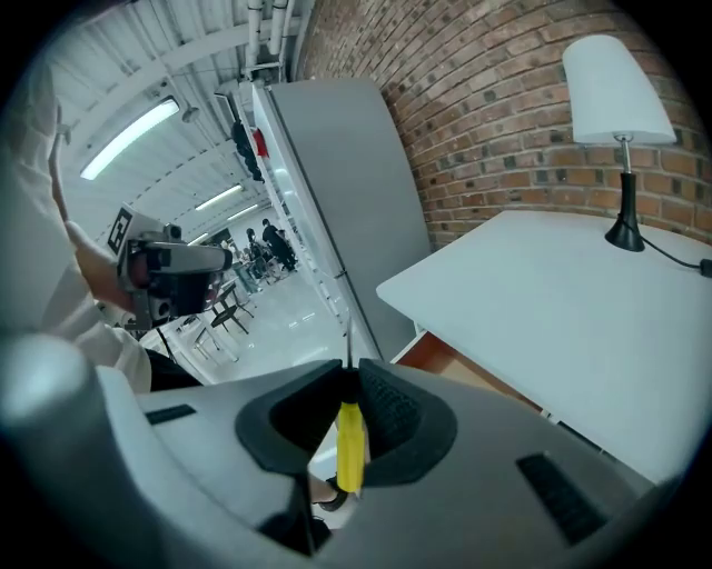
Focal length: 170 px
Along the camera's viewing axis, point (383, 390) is 78 mm out.
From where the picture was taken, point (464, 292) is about 234 mm away.
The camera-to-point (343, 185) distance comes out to 601 mm.
